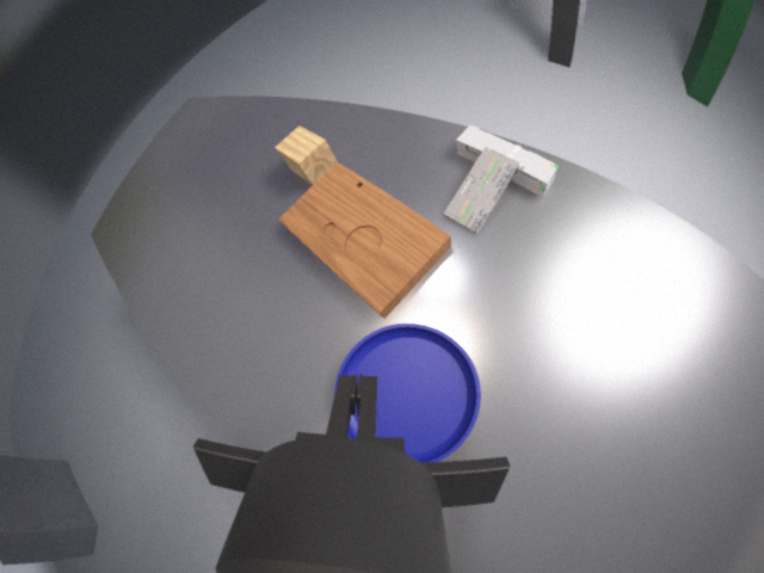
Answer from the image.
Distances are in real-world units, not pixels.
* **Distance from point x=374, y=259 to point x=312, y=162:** 16 centimetres
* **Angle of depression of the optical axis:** 66°
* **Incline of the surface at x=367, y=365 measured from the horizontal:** 1°
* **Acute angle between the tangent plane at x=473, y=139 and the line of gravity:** 89°
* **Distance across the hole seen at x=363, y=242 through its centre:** 4 centimetres
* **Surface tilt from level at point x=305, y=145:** 0°
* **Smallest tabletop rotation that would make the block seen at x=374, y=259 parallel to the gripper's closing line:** 43°
